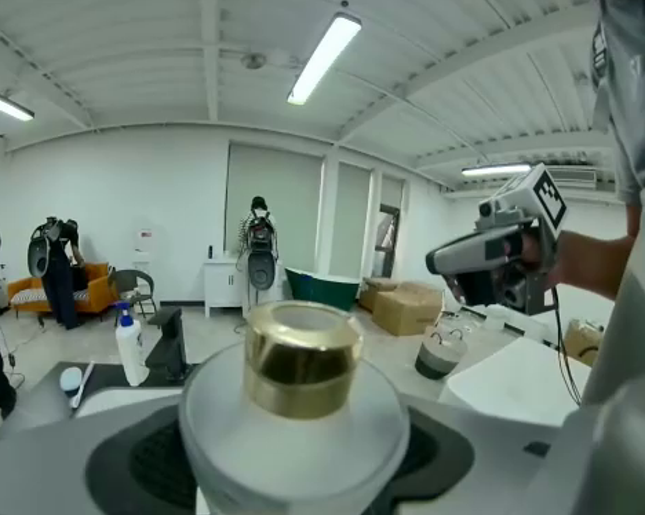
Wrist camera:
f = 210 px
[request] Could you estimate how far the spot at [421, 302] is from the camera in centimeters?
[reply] It's about 260 cm away.
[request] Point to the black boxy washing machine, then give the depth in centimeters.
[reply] I don't see the black boxy washing machine anywhere in the frame.
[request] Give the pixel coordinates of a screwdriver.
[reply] I can't tell, because I don't see any screwdriver.
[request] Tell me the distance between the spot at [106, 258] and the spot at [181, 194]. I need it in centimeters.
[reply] Best guess: 140 cm.
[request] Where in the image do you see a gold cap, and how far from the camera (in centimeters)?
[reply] [299, 354], 5 cm
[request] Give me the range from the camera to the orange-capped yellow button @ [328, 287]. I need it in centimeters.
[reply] I'd need a view that shows the orange-capped yellow button, and this one doesn't.
